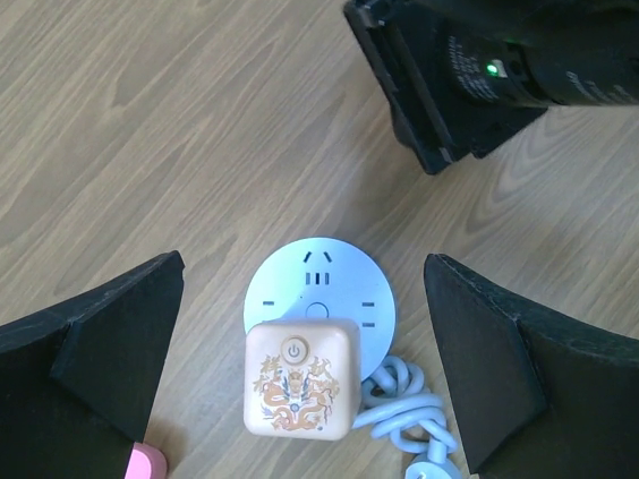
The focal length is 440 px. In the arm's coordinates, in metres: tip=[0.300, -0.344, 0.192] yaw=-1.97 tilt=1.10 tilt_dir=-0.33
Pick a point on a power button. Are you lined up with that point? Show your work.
Power button: pixel (296, 349)
Spot straight below the gripper: (339, 282)
Offset right in the image ≈ -0.017 m
Offset up in the image ≈ -0.037 m
Image right, in the arm's axes = (cos(yaw), sin(yaw)) = (cos(-1.97), sin(-1.97)) = (-0.389, -0.921)
Image up, in the arm's axes = (-sin(yaw), cos(yaw)) = (0.921, -0.389)
Move = offset right · image right + offset up · image up = -0.017 · (-0.389, -0.921) + (-0.037) · (0.921, -0.389) = (-0.027, 0.030) m
New position = tip + move = (0.300, -0.344) + (-0.027, 0.030) = (0.273, -0.314) m
Distance to move = √((-0.027)² + 0.030²) = 0.040 m
Lined up (within 0.02 m)? 0.040 ≥ 0.02, so no
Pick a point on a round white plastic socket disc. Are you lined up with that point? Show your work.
Round white plastic socket disc: pixel (318, 278)
Spot straight below the gripper: (339, 282)
Offset right in the image ≈ -0.014 m
Offset up in the image ≈ 0.003 m
Image right, in the arm's axes = (cos(yaw), sin(yaw)) = (cos(-1.97), sin(-1.97)) = (-0.389, -0.921)
Image up, in the arm's axes = (-sin(yaw), cos(yaw)) = (0.921, -0.389)
Move = offset right · image right + offset up · image up = -0.014 · (-0.389, -0.921) + 0.003 · (0.921, -0.389) = (0.008, 0.012) m
New position = tip + move = (0.300, -0.344) + (0.008, 0.012) = (0.308, -0.332) m
Distance to move = √(0.008² + 0.012²) = 0.014 m
Lined up (within 0.02 m)? 0.014 < 0.02, so yes
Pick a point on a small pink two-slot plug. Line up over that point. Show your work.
Small pink two-slot plug: pixel (147, 461)
Spot straight below the gripper: (339, 282)
Offset right in the image ≈ -0.127 m
Offset up in the image ≈ -0.115 m
Image right, in the arm's axes = (cos(yaw), sin(yaw)) = (cos(-1.97), sin(-1.97)) = (-0.389, -0.921)
Image up, in the arm's axes = (-sin(yaw), cos(yaw)) = (0.921, -0.389)
Move = offset right · image right + offset up · image up = -0.127 · (-0.389, -0.921) + (-0.115) · (0.921, -0.389) = (-0.057, 0.162) m
New position = tip + move = (0.300, -0.344) + (-0.057, 0.162) = (0.243, -0.182) m
Distance to move = √((-0.057)² + 0.162²) = 0.172 m
Lined up to begin with (within 0.02 m)? 0.172 ≥ 0.02, so no
